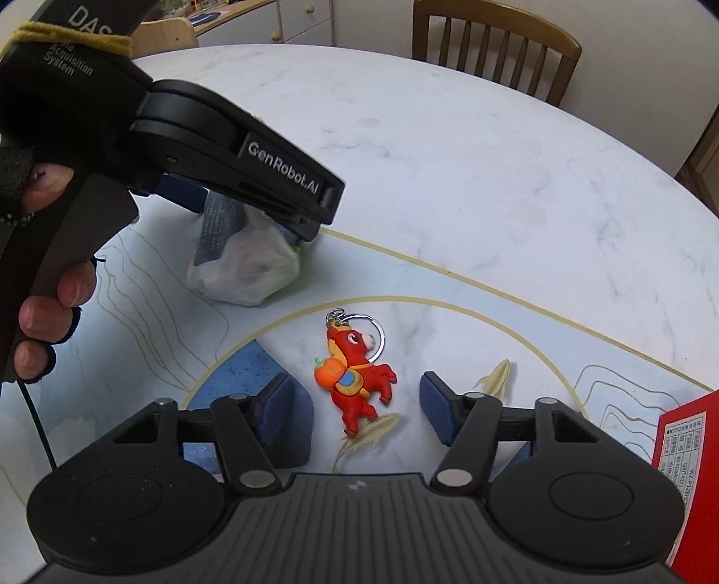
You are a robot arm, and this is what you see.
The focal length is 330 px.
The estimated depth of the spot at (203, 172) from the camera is 0.10 m.
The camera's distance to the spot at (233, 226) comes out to 0.16 m.
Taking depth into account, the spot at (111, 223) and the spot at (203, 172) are 0.05 m apart.
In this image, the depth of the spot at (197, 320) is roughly 0.18 m.
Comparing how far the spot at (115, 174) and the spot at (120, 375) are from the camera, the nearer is the spot at (115, 174).
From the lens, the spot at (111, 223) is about 0.11 m away.
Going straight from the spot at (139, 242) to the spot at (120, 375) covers 0.10 m.
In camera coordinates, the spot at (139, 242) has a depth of 0.21 m.
